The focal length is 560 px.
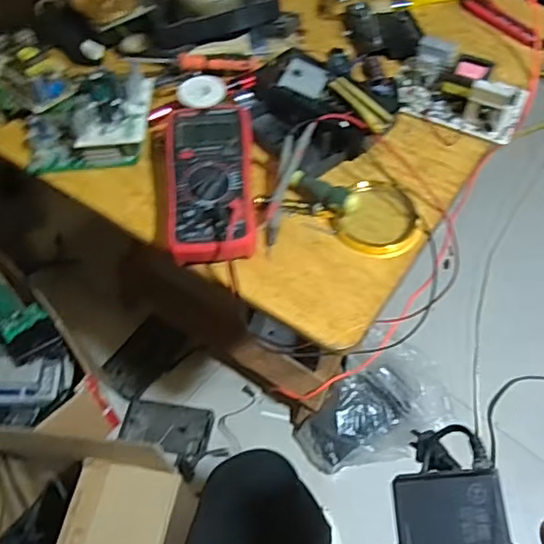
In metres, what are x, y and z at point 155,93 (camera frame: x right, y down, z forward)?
(-0.146, -0.224, 0.712)

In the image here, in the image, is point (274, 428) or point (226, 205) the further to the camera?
point (274, 428)

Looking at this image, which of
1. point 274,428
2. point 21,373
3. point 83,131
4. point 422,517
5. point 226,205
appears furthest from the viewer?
point 274,428

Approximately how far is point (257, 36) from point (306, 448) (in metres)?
0.669

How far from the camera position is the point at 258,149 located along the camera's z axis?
0.654 m

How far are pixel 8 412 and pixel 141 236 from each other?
517 millimetres

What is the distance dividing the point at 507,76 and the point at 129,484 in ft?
2.318

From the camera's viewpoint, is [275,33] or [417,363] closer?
[275,33]

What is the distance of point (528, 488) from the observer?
946mm

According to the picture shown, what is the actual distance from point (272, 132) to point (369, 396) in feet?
1.656

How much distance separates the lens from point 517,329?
1.119 m

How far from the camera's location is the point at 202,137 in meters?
0.605

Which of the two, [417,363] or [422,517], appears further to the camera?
[417,363]

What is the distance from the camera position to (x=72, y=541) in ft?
2.223

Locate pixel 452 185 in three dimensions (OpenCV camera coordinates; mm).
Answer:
(203, -97, 616)

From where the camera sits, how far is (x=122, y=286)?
116.8cm

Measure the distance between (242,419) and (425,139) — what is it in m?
0.615

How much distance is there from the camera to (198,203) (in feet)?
1.860

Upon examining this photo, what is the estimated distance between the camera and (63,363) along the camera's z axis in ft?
3.137

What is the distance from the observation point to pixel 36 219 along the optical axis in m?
1.276

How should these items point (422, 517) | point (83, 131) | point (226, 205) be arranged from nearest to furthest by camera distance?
1. point (422, 517)
2. point (226, 205)
3. point (83, 131)

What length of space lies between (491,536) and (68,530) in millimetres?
511

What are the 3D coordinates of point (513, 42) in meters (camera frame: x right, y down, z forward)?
(0.332, -0.316, 0.734)
